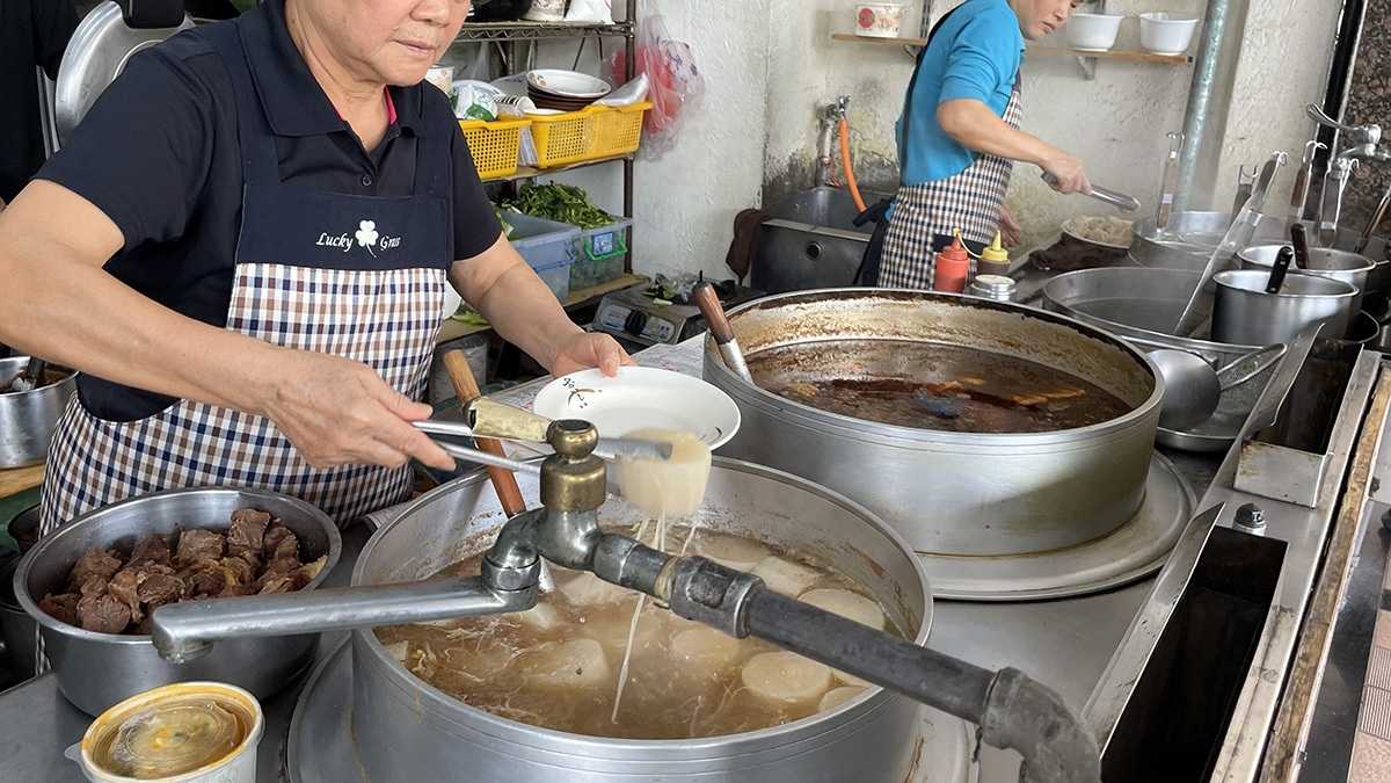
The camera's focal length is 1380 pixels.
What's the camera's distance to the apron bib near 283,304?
1.63 m.
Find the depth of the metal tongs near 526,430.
1.13 m.
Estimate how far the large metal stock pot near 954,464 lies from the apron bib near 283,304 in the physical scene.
0.80 m.
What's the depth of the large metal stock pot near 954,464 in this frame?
1.52 m.
